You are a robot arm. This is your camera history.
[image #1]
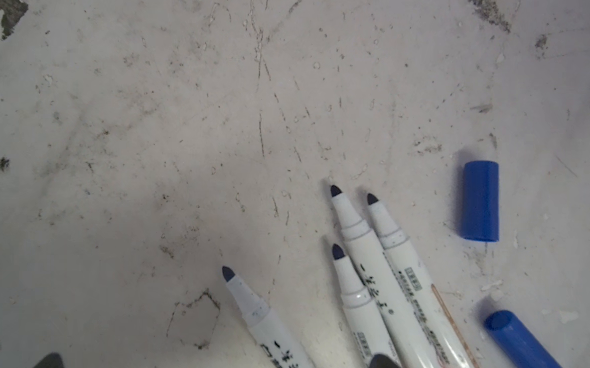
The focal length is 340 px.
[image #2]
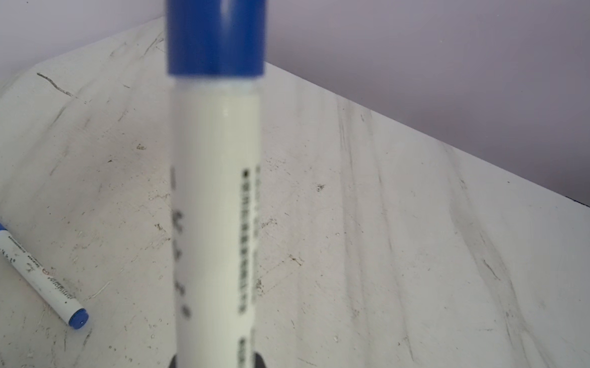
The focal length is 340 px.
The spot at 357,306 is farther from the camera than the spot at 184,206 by 25 cm.
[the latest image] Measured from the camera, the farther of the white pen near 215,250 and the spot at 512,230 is the spot at 512,230.
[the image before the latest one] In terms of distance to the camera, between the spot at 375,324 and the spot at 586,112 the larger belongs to the spot at 586,112.
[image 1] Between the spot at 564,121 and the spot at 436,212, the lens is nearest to the spot at 436,212.
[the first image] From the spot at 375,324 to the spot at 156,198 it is 11 cm.
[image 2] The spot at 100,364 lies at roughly 21 cm from the camera.
